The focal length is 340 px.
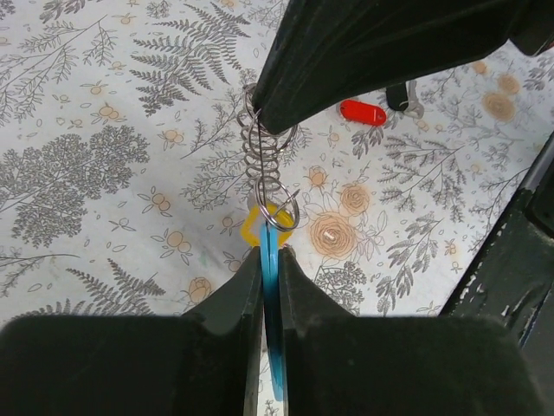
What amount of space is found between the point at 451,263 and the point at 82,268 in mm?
297

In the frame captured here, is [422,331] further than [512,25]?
No

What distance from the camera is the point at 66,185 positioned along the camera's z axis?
0.853 ft

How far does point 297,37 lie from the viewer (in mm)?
92

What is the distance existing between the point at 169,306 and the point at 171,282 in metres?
0.017

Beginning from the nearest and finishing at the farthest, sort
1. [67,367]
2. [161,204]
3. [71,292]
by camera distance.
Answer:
[67,367] < [71,292] < [161,204]

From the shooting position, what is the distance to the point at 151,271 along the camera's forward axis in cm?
24.8

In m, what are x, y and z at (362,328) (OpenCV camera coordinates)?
(0.008, 0.012, 0.034)

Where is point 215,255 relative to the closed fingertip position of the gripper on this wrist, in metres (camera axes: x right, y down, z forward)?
(-0.045, 0.015, 0.111)

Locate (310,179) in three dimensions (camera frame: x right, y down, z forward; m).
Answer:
(0.028, -0.029, 0.298)

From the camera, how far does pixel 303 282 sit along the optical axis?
0.103m

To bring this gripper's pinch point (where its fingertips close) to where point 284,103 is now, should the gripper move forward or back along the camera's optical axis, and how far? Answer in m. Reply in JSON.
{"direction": "back", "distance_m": 0.043}

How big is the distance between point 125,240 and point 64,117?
123mm

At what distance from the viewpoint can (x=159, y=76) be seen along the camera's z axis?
0.310 meters

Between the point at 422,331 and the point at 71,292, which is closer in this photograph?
the point at 422,331

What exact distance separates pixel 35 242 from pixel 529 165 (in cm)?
45.8

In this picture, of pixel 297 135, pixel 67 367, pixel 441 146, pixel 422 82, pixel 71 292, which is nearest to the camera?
pixel 67 367

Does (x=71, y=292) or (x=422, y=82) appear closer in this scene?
(x=71, y=292)

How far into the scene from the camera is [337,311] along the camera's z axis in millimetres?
82

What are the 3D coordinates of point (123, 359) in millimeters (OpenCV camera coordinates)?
(-15, 14, 32)

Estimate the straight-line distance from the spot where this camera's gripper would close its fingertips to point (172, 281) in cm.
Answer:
12.8

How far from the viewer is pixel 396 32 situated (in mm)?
91

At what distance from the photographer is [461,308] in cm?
27.8

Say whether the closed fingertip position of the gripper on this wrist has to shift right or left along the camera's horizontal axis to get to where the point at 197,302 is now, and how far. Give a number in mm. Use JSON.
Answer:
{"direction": "left", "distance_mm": 56}

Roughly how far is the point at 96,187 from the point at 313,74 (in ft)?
0.745

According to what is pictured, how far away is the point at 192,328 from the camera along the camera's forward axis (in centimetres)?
3.6

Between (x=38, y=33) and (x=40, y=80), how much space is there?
0.054 meters
